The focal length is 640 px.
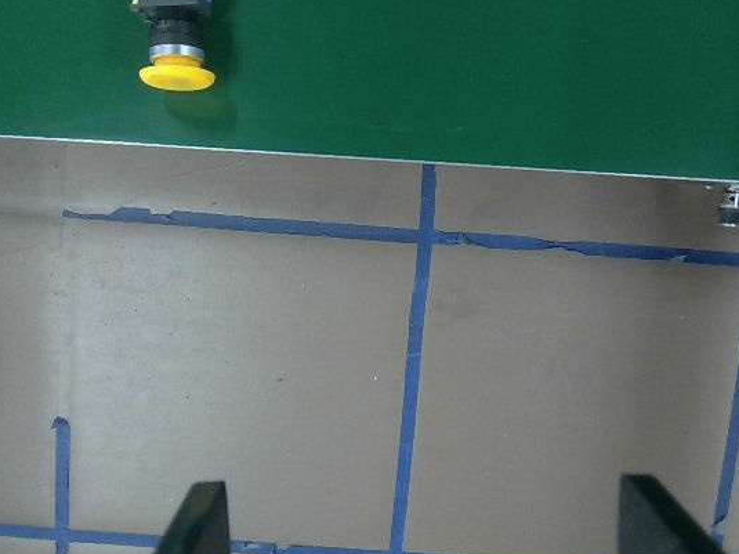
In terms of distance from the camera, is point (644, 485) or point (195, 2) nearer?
point (644, 485)

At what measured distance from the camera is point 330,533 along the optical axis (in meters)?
0.477

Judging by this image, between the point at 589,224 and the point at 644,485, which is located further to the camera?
the point at 589,224

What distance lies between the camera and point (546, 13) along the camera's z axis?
1.164ft

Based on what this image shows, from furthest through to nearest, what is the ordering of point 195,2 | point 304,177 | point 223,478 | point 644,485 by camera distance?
point 223,478 > point 304,177 > point 195,2 > point 644,485

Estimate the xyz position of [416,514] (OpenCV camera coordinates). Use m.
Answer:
(0.034, 0.174, 0.476)

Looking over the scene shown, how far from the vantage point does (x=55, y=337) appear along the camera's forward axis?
0.454 metres

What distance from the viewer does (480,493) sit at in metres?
0.473

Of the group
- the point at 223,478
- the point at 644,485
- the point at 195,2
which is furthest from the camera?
the point at 223,478

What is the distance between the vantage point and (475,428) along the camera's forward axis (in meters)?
0.466

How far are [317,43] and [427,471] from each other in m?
0.304

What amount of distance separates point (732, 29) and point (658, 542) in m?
0.336

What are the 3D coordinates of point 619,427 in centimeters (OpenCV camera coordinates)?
(18.1, 10.9, 46.7)

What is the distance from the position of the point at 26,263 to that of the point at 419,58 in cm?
30.1

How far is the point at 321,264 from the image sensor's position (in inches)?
17.59

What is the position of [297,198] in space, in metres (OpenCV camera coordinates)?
(-0.049, -0.054, 0.439)

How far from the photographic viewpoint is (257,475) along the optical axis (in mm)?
470

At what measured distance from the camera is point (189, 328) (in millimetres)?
453

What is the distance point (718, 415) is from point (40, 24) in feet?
1.675

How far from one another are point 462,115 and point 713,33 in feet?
0.490

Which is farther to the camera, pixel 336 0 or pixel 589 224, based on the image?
pixel 589 224

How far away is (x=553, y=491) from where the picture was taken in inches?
18.65

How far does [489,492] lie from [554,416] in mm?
73
